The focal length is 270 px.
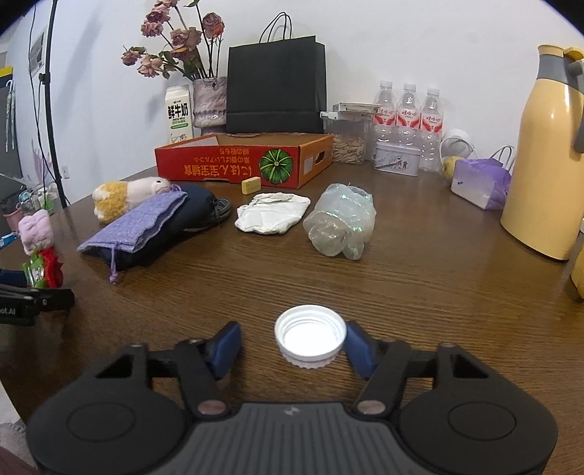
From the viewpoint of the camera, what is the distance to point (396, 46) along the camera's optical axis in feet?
1.631

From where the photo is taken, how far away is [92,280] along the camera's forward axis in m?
0.216

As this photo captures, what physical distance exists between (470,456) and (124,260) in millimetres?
279

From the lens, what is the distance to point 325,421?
51mm

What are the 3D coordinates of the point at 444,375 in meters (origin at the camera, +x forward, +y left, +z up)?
(0.066, -0.044, -0.033)

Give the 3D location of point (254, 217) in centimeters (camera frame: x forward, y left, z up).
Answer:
(29.9, 4.4, 5.1)

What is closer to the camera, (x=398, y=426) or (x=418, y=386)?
(x=398, y=426)

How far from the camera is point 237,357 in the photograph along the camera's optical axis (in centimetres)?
15.4

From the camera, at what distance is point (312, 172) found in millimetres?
473

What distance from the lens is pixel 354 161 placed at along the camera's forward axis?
23.98 inches

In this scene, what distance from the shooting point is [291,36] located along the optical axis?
0.565 metres

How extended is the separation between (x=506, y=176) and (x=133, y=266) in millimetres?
608

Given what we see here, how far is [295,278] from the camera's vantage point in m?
0.223

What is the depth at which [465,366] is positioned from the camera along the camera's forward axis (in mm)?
73

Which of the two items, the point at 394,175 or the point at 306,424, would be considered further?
the point at 394,175

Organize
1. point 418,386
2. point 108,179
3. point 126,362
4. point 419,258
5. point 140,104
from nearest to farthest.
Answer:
point 126,362 < point 418,386 < point 419,258 < point 140,104 < point 108,179

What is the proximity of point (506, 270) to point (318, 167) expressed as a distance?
1.244ft

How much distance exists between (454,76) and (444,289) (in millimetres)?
643

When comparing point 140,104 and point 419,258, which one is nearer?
point 419,258

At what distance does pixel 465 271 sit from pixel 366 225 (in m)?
0.117

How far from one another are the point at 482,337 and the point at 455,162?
0.407 m

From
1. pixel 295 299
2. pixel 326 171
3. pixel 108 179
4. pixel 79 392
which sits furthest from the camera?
pixel 108 179

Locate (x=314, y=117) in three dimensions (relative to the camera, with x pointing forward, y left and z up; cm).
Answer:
(57.4, -5.1, 34.3)
